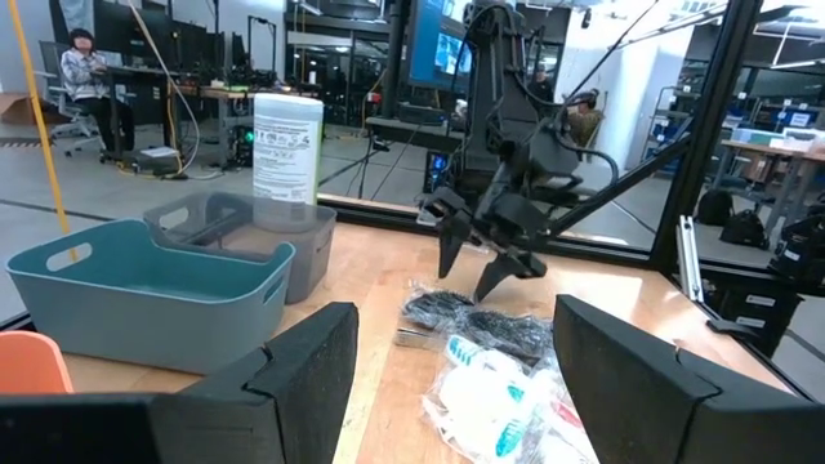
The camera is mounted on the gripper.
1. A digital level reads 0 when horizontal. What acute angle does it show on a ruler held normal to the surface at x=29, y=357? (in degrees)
24°.
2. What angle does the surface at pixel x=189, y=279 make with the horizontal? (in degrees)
80°.
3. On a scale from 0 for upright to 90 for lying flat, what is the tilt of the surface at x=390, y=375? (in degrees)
90°.
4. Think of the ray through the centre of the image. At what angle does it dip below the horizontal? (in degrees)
19°.
